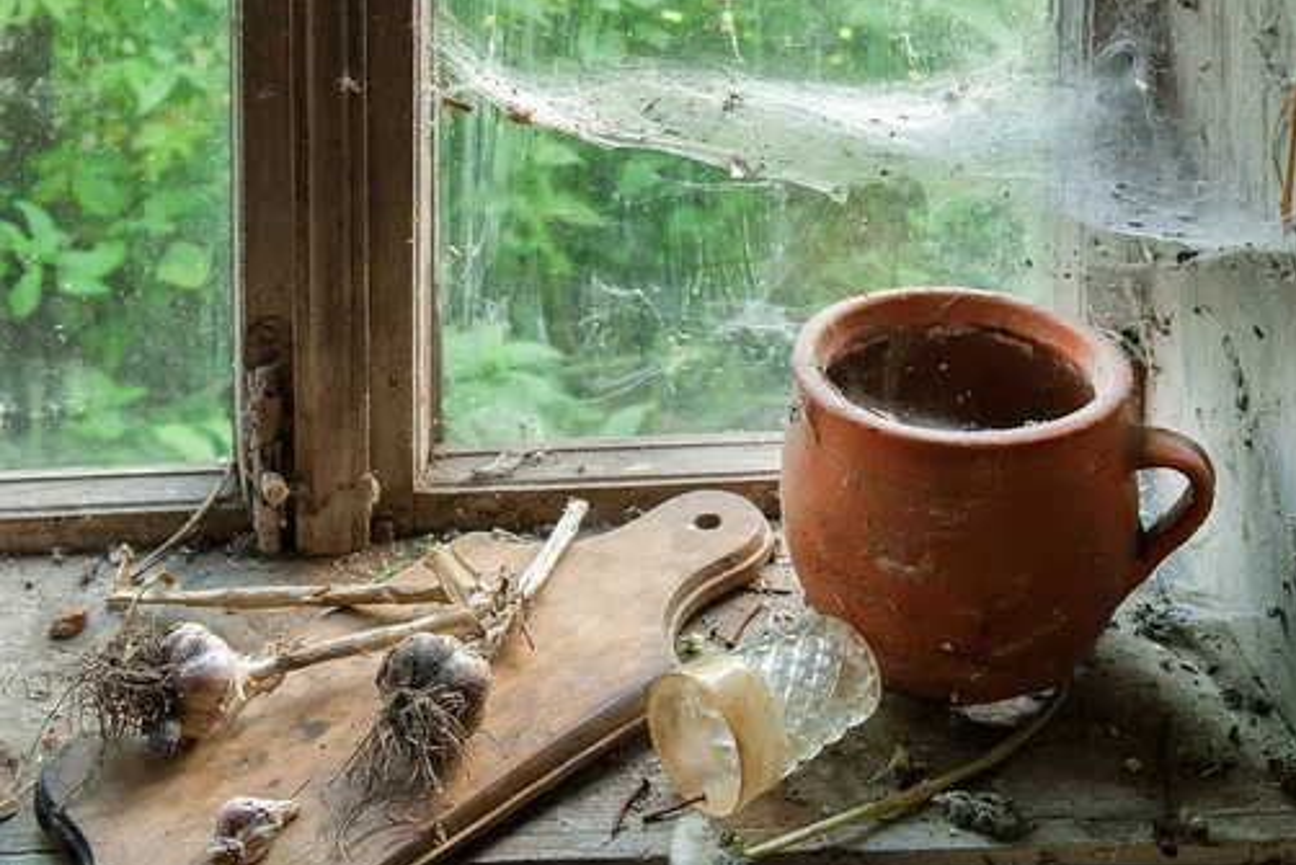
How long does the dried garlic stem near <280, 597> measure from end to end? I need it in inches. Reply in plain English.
I'd put the dried garlic stem near <280, 597> at 5.3 inches.
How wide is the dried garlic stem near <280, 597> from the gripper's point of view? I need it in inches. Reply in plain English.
That'd be about 0.3 inches.
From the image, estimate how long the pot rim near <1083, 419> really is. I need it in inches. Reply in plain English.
Somewhere around 5.1 inches.
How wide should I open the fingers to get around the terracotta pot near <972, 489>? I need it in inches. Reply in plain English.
Best guess: 6.2 inches.
